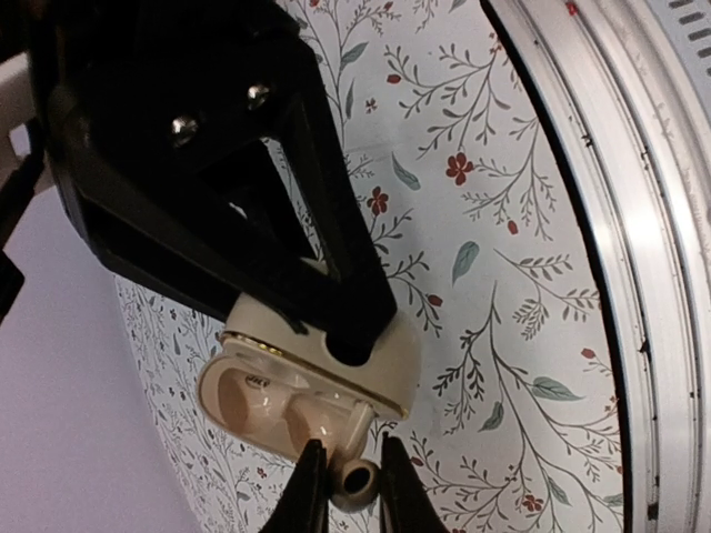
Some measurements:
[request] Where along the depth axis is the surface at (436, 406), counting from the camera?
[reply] around 0.251 meters
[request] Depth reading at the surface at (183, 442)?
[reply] around 0.524 meters
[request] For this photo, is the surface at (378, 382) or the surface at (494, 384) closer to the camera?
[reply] the surface at (378, 382)
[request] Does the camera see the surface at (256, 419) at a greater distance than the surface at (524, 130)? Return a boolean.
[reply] false
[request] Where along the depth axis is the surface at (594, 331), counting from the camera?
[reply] around 0.183 meters
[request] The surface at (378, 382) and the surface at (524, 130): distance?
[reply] around 0.176 meters
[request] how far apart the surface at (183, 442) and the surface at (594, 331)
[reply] around 0.590 meters
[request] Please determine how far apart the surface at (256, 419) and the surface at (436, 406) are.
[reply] around 0.186 meters
